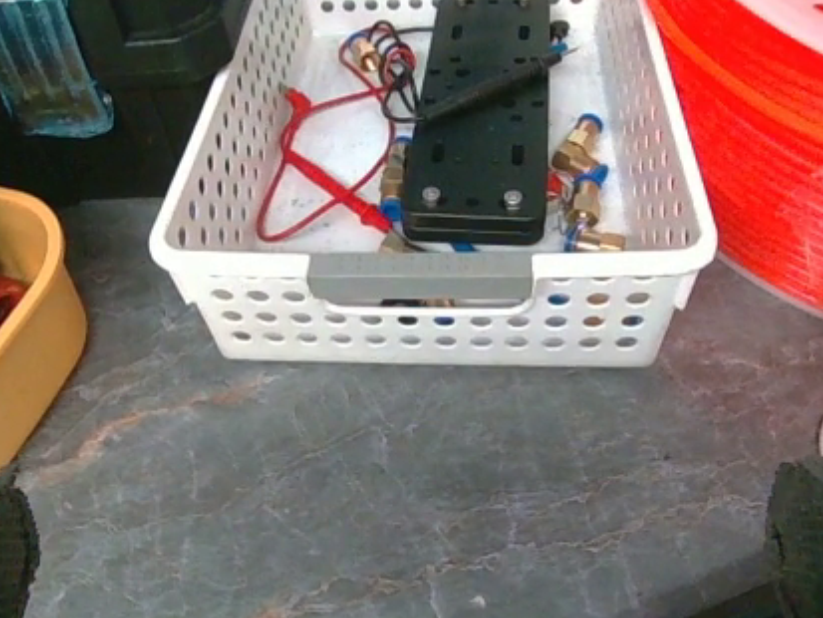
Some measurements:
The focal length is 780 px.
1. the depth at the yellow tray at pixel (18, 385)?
About 30.8 centimetres.
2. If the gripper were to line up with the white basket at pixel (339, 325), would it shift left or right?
Going by the photo, left.
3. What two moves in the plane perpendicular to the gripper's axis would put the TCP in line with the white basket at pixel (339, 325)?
Move the gripper 1.7 centimetres left and 10.1 centimetres down.
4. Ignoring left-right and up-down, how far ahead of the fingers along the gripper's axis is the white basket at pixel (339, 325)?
Around 19.7 centimetres to go.
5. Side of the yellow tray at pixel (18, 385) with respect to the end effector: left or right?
Left, no doubt.
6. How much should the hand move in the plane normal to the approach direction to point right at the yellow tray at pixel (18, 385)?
To center the yellow tray at pixel (18, 385) on the tool axis, the gripper moves 14.5 centimetres left and 11.7 centimetres down.
